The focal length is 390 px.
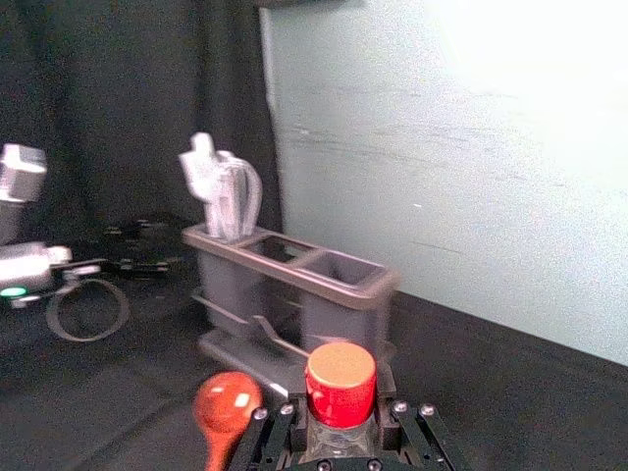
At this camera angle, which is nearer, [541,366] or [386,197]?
[541,366]

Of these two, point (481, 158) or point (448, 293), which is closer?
point (481, 158)

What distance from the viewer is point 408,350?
0.49m

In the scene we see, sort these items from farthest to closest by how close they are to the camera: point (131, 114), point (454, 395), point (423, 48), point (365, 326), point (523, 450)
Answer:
1. point (131, 114)
2. point (423, 48)
3. point (454, 395)
4. point (523, 450)
5. point (365, 326)

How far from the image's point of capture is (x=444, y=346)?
1.627ft

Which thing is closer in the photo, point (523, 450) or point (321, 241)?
point (523, 450)

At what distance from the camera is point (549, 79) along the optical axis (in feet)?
2.16

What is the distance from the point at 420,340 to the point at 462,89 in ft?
1.66

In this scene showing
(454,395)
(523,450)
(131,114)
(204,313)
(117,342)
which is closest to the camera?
(523,450)

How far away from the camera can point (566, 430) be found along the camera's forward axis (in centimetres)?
37.7

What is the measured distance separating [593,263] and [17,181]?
0.88 m

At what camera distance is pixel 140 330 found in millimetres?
528

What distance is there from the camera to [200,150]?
0.41 m

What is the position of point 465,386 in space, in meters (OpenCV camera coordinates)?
(0.172, 0.169, 0.434)

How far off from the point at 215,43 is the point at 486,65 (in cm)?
60.8

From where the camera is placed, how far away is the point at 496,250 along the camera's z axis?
809mm

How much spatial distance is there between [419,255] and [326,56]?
518 millimetres

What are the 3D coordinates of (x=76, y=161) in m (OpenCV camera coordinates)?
(-0.507, -0.160, 0.819)

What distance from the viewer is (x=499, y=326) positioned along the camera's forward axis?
52.7 cm

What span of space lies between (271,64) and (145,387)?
83.8 cm

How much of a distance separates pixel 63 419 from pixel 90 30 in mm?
728

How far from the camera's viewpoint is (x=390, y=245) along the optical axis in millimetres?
965

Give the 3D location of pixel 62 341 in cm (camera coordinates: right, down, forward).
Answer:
(-33.0, 13.9, 50.3)
